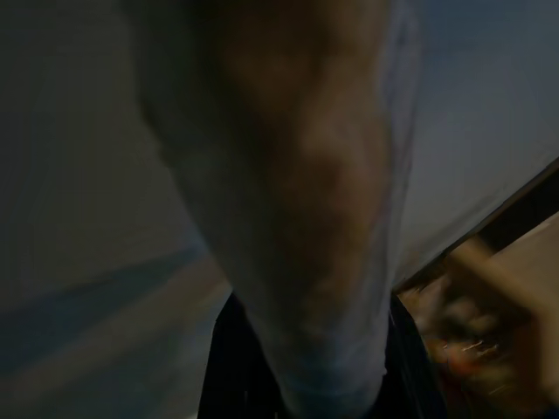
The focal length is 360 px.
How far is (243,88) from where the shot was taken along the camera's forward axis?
0.220ft

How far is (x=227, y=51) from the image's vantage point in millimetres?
63

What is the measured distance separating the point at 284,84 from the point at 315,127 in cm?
1.1

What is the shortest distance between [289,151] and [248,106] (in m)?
0.013

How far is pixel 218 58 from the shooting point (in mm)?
63

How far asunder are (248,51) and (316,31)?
1.4 centimetres

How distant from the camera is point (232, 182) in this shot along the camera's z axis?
7.9 cm

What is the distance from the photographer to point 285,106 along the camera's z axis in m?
0.071

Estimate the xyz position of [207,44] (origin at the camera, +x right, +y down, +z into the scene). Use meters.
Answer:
(-0.013, -0.029, 0.062)

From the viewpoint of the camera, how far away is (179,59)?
68mm

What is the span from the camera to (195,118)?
0.072 meters

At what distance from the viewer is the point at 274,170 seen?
0.249 feet

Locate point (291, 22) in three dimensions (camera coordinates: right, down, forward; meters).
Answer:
(0.002, -0.034, 0.064)

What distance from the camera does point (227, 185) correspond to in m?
0.080

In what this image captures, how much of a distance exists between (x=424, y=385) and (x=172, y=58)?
0.247ft

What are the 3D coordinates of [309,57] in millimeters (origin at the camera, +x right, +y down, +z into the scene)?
(5, -29, 69)

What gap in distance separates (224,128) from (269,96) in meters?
0.011

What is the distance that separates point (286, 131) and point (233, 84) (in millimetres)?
14
